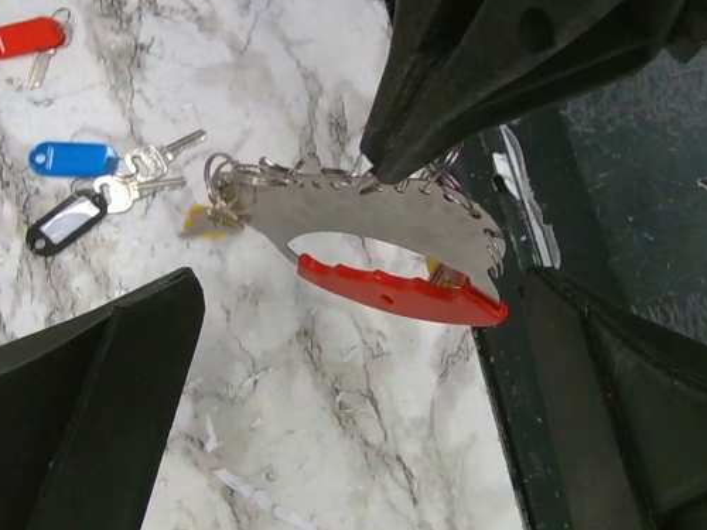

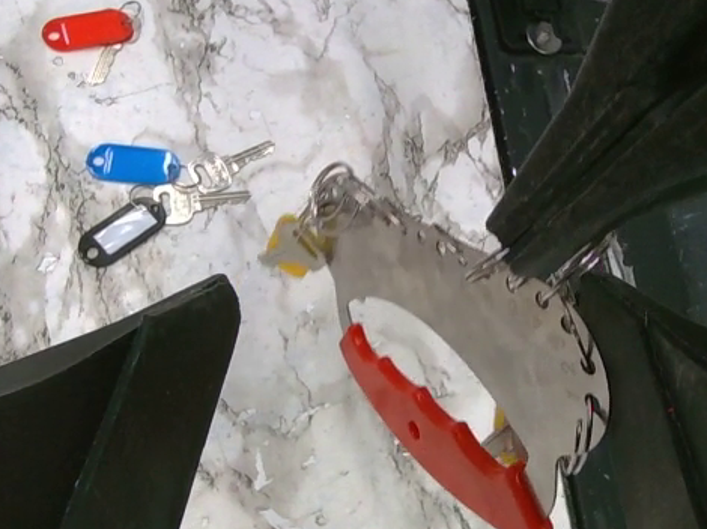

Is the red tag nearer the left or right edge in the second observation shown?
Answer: Left.
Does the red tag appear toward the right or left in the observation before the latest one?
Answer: Left.
